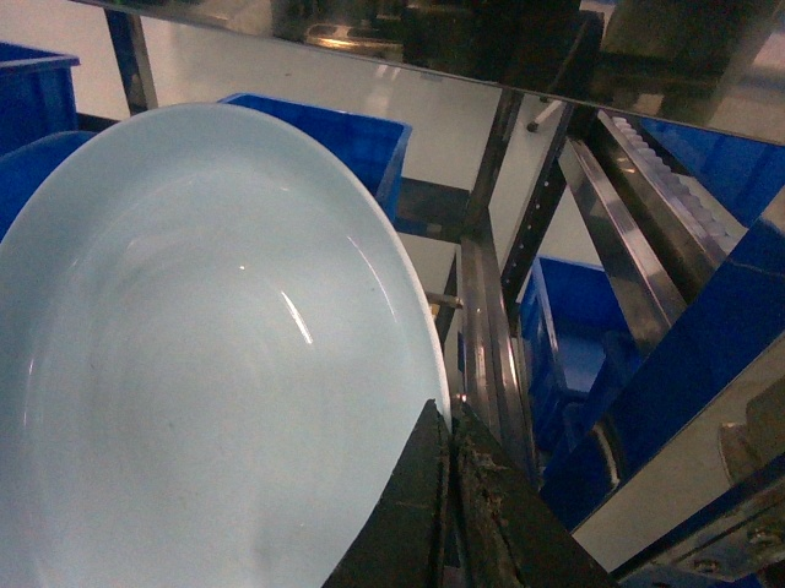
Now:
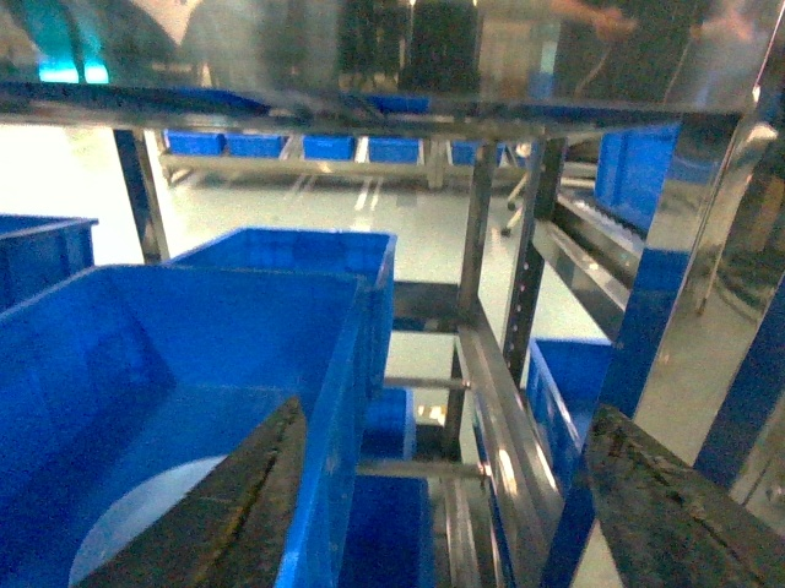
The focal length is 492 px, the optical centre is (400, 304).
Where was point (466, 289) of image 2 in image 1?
[477, 199]
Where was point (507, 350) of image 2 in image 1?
[508, 268]
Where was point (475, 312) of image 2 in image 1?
[481, 226]
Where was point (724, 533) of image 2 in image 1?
on the gripper
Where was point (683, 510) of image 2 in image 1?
on the gripper
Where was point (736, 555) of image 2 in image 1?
on the gripper
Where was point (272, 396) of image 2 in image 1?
hidden
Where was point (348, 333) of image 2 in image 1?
hidden
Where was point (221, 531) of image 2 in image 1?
on the gripper
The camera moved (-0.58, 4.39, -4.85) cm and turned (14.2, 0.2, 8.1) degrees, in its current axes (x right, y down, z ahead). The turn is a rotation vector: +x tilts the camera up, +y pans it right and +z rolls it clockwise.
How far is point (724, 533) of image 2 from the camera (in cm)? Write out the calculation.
In image 1: it moves with the camera, so can't triangulate
Depth by eye ≈ 6.6 cm
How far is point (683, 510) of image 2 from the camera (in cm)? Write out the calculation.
In image 1: it moves with the camera, so can't triangulate
Depth by eye ≈ 7.0 cm
